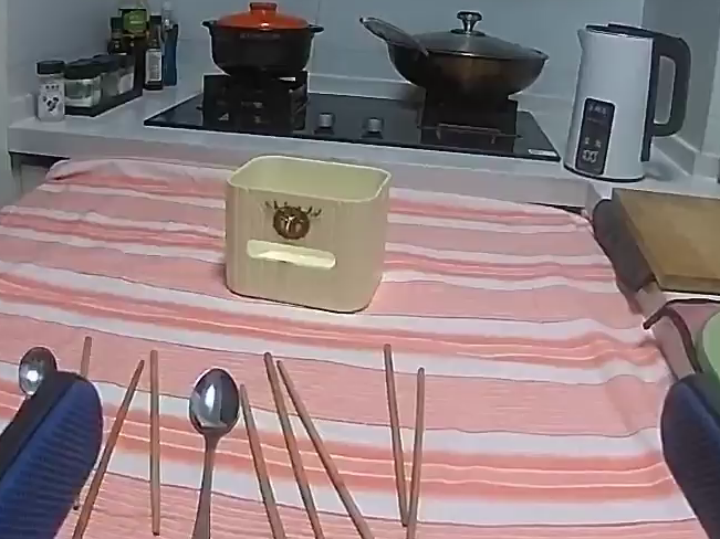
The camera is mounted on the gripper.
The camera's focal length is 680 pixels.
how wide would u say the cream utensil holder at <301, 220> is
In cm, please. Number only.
16.6
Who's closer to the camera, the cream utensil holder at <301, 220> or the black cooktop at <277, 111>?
cream utensil holder
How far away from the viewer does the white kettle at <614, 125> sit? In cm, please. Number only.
102.2
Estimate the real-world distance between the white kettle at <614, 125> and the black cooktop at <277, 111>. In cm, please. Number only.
64.9
